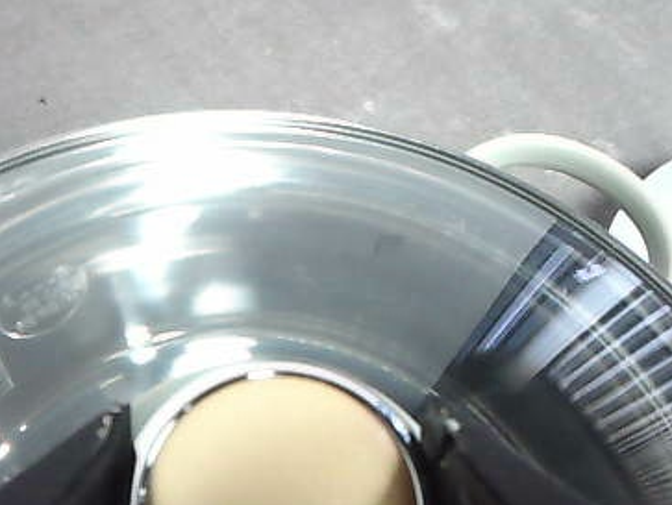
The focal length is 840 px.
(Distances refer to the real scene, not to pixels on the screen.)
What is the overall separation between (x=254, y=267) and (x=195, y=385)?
0.295 feet

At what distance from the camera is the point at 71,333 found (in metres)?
0.194

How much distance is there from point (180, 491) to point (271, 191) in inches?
4.09

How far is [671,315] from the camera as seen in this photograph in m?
0.192

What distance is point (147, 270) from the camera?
19.9cm

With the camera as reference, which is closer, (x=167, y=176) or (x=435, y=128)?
(x=167, y=176)

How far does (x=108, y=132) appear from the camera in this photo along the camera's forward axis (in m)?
0.188

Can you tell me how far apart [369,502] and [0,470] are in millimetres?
115

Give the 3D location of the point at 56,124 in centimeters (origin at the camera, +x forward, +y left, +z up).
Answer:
(36.4, 12.3, 5.6)

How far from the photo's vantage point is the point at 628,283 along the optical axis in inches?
7.73

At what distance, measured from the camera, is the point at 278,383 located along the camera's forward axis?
0.115 meters

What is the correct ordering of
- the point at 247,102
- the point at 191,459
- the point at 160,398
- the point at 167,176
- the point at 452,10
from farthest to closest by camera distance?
1. the point at 452,10
2. the point at 247,102
3. the point at 167,176
4. the point at 160,398
5. the point at 191,459

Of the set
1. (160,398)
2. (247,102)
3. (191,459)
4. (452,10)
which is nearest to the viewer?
(191,459)

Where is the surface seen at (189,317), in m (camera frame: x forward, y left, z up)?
(0.204, 0.036, -0.016)

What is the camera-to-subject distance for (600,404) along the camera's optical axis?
195 mm

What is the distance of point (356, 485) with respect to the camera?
0.110 m

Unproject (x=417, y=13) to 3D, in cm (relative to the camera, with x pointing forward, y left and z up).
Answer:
(42.4, -4.0, 11.9)

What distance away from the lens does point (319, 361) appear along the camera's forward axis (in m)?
0.209

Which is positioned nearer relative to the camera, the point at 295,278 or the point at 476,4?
the point at 295,278

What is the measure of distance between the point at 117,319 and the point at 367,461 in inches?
4.09

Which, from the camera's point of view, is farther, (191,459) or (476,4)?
(476,4)

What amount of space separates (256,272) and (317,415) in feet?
0.312

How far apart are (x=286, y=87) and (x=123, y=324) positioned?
215 millimetres
